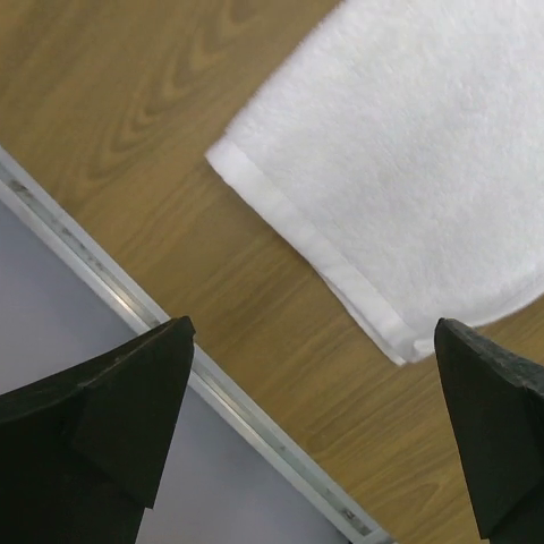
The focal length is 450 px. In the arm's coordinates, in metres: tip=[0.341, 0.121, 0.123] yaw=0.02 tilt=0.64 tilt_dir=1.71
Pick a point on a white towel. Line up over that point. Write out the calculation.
White towel: pixel (447, 152)
Going straight down, the gripper lands at: (338, 258)
Gap right in the image ≈ 0.058 m
Gap up in the image ≈ 0.058 m
Image right, in the arm's axes = (cos(yaw), sin(yaw)) = (cos(0.02), sin(0.02)) = (1.000, 0.020)
Image up, in the arm's axes = (-sin(yaw), cos(yaw)) = (-0.020, 1.000)
Move = gap right · image right + gap up · image up = 0.058 · (1.000, 0.020) + 0.058 · (-0.020, 1.000) = (0.057, 0.059) m
Target = tip + move = (0.341, 0.121) + (0.057, 0.059) = (0.398, 0.180) m
Length of the move = √(0.057² + 0.059²) = 0.082 m
Lined up to begin with (within 0.02 m)? 0.082 ≥ 0.02, so no
